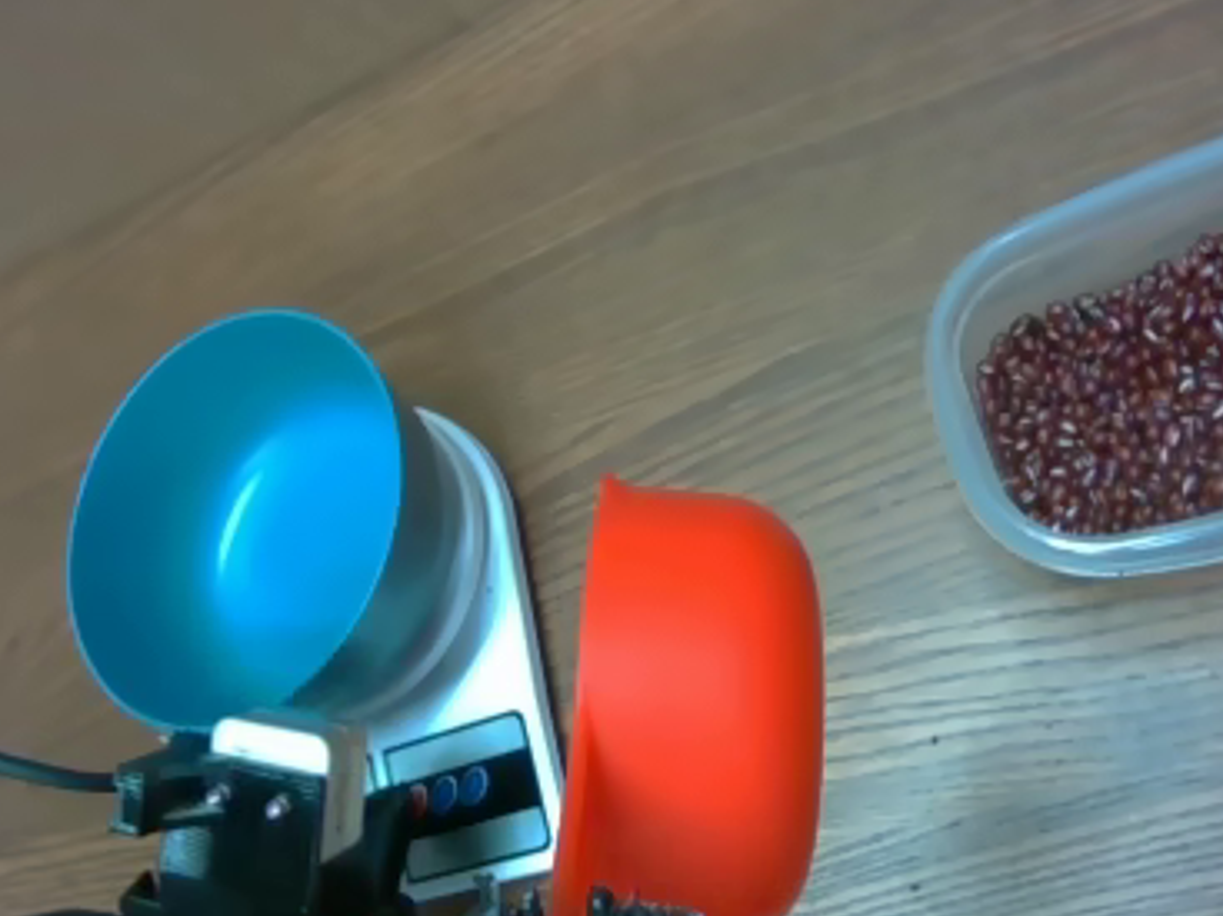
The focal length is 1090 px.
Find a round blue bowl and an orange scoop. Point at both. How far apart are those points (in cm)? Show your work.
Round blue bowl: at (261, 511), depth ≈ 48.7 cm
Orange scoop: at (691, 804), depth ≈ 11.3 cm
Gap across the image ≈ 17.1 cm
Depth gap = 48.7 - 11.3 = 37.4 cm
Total distance = √(gap across the image² + depth gap²) = √(17.1² + 37.4²) = 41.1 cm
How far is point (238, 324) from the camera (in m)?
0.434
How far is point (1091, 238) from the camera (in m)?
0.340
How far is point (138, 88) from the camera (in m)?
0.579
